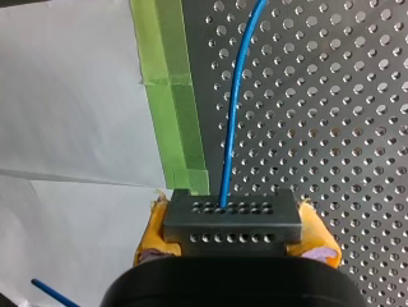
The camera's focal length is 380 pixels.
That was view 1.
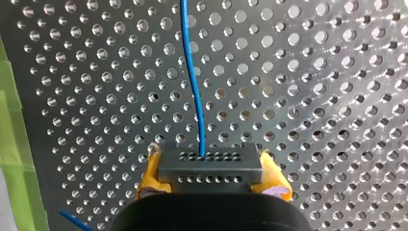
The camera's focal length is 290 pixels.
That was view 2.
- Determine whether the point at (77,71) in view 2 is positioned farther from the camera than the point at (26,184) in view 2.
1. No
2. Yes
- 1. No
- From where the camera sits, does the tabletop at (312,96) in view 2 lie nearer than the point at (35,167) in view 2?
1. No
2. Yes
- 2. Yes
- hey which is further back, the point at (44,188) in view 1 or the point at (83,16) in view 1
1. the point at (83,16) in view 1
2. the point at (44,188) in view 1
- 2. the point at (44,188) in view 1
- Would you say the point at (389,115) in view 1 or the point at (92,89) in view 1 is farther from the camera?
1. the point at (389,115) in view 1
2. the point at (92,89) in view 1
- 2. the point at (92,89) in view 1
